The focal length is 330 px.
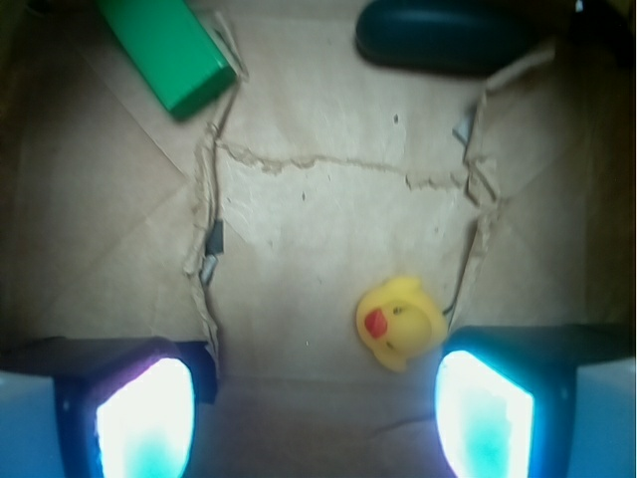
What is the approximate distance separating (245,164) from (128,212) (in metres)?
0.052

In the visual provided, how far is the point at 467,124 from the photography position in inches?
5.32

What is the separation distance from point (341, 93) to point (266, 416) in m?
0.138

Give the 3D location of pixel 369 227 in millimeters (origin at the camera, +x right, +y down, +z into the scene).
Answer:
(28, -7, 136)

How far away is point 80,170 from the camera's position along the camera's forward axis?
0.440 feet

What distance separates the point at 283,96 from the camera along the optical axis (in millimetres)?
137

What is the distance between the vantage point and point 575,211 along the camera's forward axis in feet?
0.425

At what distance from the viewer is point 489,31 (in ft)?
0.375

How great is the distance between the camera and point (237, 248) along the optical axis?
134mm

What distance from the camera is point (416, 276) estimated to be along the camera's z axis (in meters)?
0.135

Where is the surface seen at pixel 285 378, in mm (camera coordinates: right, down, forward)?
(-7, 55, 133)

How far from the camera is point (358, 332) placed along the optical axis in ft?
0.430

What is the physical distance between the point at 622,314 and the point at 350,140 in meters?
0.137

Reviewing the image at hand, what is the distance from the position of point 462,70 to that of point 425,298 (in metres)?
0.095

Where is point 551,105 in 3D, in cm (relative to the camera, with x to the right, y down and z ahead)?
(10.6, -5.9, 13.1)

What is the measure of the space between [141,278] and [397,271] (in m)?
0.105

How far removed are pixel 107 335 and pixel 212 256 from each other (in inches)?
2.14

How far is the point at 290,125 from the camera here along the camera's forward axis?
0.450ft
